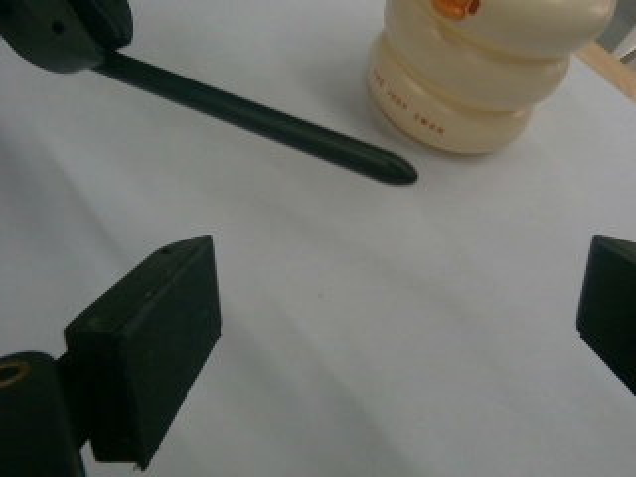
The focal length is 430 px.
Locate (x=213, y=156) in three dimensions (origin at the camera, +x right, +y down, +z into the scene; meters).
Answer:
(-0.049, -0.040, 0.213)

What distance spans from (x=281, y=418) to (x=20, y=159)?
15.3 cm

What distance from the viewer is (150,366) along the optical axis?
71 mm

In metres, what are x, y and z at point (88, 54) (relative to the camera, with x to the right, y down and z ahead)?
(-0.058, -0.047, 0.115)

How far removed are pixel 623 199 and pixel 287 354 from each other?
0.755 ft

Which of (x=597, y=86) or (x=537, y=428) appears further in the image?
(x=597, y=86)

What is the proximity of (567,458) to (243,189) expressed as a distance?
0.592ft

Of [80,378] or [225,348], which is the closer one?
[80,378]

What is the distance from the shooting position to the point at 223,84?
23.9cm

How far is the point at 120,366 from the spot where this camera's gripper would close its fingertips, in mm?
67

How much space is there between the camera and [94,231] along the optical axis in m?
0.18

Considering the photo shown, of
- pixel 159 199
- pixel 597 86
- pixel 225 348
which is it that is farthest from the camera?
pixel 597 86

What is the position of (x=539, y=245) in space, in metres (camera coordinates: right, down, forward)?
(0.119, 0.004, 0.221)

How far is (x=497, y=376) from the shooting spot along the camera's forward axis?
7.04 inches

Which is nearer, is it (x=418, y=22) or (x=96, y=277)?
(x=96, y=277)

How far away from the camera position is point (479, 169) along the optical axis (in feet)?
0.79

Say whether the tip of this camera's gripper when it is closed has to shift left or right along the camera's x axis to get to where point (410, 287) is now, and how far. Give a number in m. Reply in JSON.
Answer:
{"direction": "right", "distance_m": 0.023}

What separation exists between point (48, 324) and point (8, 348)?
0.01 metres

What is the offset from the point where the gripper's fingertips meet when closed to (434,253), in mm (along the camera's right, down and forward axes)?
(38, 1, 95)

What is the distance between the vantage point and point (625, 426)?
17.7 centimetres

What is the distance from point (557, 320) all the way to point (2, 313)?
0.23 m

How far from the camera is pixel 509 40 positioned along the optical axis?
0.582 feet

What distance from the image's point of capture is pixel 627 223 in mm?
242

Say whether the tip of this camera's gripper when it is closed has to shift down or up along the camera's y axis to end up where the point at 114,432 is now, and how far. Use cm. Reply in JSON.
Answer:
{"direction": "down", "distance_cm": 2.3}

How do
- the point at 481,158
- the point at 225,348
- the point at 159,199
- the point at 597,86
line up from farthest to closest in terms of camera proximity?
the point at 597,86 → the point at 481,158 → the point at 159,199 → the point at 225,348

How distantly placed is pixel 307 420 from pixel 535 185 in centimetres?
18.5

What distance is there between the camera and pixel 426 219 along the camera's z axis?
21.6 cm
